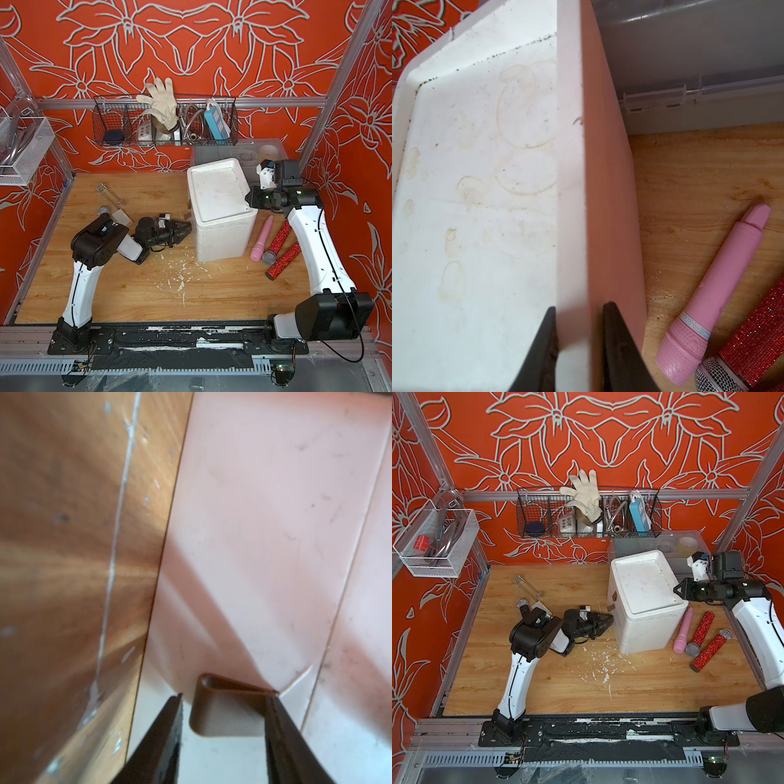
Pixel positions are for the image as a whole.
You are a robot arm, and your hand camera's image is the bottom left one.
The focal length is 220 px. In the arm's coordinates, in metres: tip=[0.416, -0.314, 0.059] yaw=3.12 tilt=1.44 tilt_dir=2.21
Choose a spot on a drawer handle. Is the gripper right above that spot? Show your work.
Drawer handle: pixel (225, 719)
Where the gripper would land: (220, 705)
Error right in the picture ~ -0.001 m
Error up in the picture ~ 0.008 m (measured in the arm's xy plane; from this camera angle, the point appears below the landing spot)
Picture right, in the arm's axes = (cos(yaw), sin(yaw)) = (cos(3.12), sin(3.12)) = (-1.000, 0.022)
Picture up, in the arm's axes = (-sin(yaw), cos(yaw)) = (-0.022, -1.000)
Move = error right * picture right + error up * picture up = -0.001 * (-1.000, 0.022) + 0.008 * (-0.022, -1.000) = (0.001, -0.008) m
Goal = tip + move = (0.416, -0.314) + (0.001, -0.008) = (0.417, -0.322) m
Distance to move = sqrt(0.001**2 + (-0.008)**2) = 0.008 m
Lined up (within 0.02 m)? 0.008 < 0.02, so yes
